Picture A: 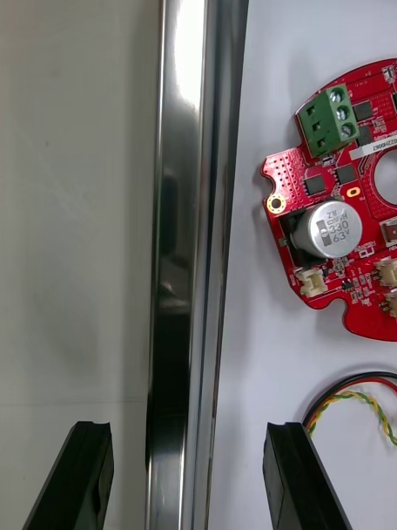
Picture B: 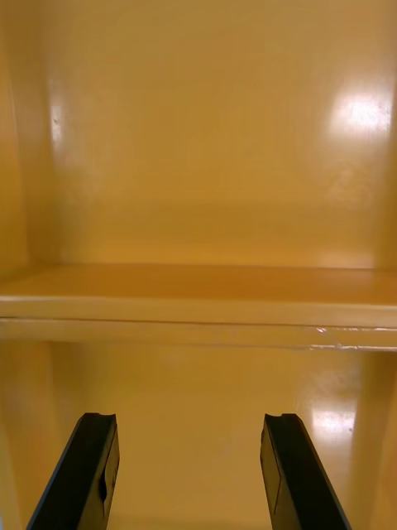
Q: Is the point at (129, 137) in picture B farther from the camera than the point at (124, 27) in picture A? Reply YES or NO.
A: YES.
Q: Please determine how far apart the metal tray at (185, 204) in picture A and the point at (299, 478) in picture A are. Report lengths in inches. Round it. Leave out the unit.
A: 3
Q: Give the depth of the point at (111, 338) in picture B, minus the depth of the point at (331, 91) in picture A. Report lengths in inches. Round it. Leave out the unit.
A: 5
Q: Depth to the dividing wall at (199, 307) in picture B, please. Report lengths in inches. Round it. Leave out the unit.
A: 8
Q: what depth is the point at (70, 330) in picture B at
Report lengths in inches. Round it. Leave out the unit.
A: 8
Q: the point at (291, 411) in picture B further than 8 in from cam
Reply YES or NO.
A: YES.
